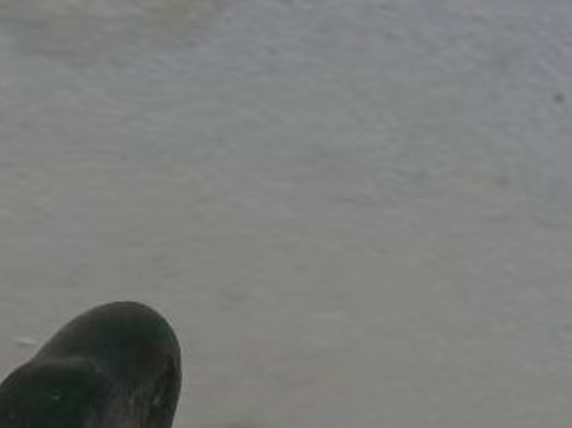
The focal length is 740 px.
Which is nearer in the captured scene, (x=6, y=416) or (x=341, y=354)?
(x=6, y=416)

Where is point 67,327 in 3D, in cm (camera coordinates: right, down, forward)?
(-2.7, 1.4, 9.3)

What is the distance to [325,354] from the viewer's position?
0.28m

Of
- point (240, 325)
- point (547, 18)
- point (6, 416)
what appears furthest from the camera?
point (240, 325)

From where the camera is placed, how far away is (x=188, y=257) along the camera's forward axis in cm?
26.6

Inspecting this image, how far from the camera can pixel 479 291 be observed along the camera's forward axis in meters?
0.26

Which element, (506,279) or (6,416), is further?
(506,279)

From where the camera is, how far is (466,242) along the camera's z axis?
0.840 ft

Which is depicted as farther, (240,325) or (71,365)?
(240,325)

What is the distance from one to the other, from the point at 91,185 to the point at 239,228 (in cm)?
5.1

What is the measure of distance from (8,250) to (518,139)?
0.591ft

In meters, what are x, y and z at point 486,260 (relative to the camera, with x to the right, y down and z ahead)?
(0.072, 0.017, 0.259)

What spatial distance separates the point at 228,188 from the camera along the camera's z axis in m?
0.25

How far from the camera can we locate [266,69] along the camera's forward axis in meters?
0.24

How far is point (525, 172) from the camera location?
24.4cm

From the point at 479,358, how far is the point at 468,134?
0.09m

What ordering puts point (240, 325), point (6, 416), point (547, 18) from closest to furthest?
point (6, 416) < point (547, 18) < point (240, 325)

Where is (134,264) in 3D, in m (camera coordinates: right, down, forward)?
(-0.053, 0.019, 0.268)

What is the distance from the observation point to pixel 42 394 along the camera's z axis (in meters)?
0.07

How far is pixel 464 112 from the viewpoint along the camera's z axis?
0.779ft

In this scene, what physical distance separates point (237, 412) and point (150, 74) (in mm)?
136

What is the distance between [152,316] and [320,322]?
0.18 metres

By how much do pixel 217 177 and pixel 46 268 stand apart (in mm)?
72
